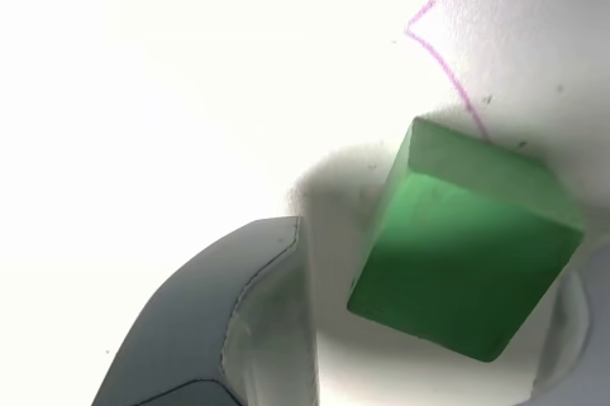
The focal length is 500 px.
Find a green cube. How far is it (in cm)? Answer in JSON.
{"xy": [476, 229], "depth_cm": 10.6}
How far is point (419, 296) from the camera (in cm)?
11.7
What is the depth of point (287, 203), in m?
0.155
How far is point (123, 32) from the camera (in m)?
0.139
